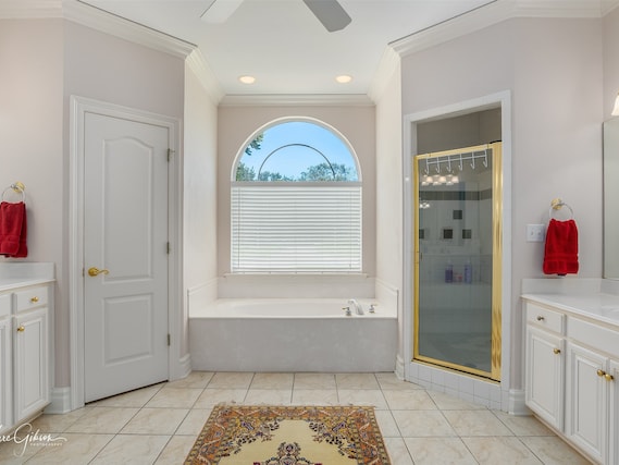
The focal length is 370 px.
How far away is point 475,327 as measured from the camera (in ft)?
9.48

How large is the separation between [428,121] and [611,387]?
7.07ft

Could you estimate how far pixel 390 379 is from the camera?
3.15m

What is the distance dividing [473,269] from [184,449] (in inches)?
93.0

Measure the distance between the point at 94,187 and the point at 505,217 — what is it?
9.64 ft

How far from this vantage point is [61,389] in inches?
99.8

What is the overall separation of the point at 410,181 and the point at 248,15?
5.77ft

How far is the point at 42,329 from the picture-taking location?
2418 millimetres

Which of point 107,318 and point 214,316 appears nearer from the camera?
point 107,318

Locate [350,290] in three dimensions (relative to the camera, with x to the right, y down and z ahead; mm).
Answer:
(470, 656, 4236)

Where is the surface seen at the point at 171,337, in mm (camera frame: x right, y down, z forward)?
(-1147, 866, 3070)

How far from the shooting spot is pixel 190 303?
336cm

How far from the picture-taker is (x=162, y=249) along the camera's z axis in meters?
3.02

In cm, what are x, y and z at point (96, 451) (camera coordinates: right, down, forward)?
(-122, 125, 211)

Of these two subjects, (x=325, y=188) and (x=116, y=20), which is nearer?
(x=116, y=20)

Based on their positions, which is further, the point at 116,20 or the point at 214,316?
the point at 214,316

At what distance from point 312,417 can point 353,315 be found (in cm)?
112

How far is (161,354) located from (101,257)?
928mm

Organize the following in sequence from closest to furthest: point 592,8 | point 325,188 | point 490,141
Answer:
1. point 592,8
2. point 490,141
3. point 325,188

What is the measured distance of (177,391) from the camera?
2896 millimetres

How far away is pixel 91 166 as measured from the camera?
8.78 feet

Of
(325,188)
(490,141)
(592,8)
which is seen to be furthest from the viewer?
(325,188)

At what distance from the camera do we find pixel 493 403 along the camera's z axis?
2.64 metres
